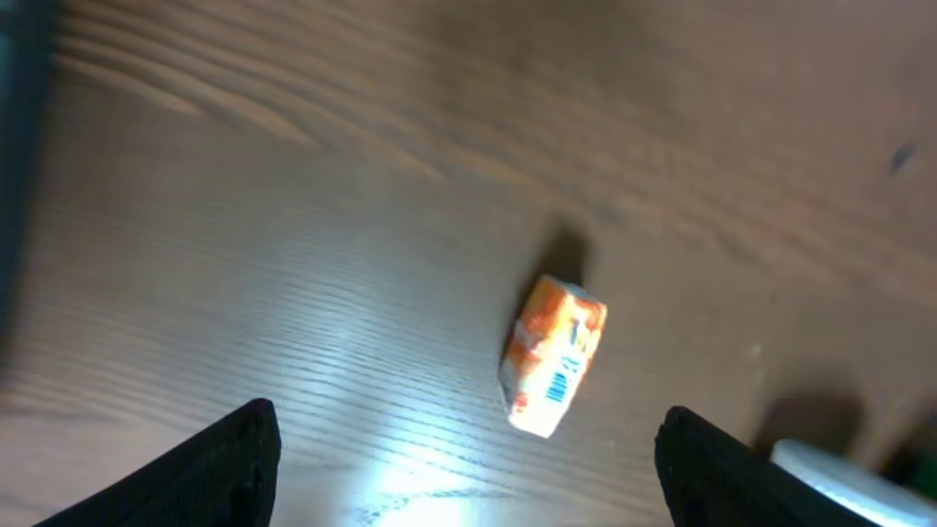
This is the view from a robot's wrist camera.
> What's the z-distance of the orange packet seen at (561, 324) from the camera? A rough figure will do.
Approx. 9 in
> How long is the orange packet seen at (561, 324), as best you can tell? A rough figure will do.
Approx. 3 in
